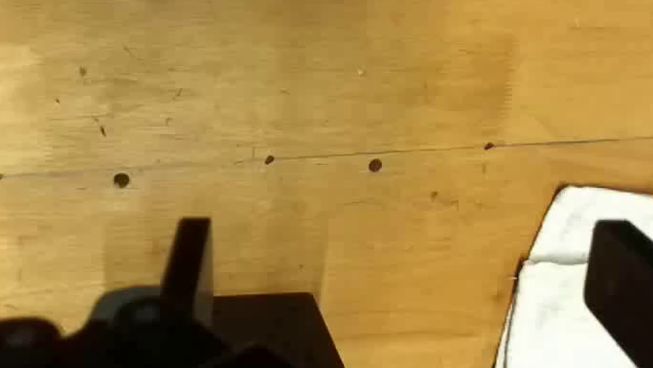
depth from camera for the spot at (329, 69)
(in cm)
Answer: 41.8 centimeters.
Determine the distance from the spot at (451, 248) to the spot at (269, 269). (in cm)
Answer: 12.9 centimeters.
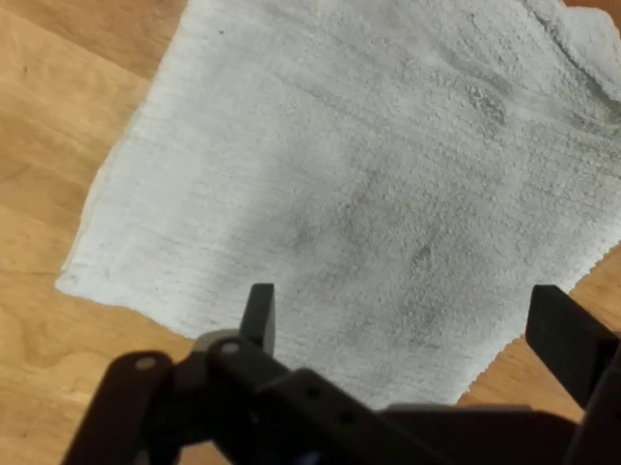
depth from camera for the spot at (113, 53)
(in cm)
Answer: 19.8 centimeters.
Determine the distance from the spot at (268, 49) to the spot at (260, 199). (in cm)
Answer: 6.6 centimeters.
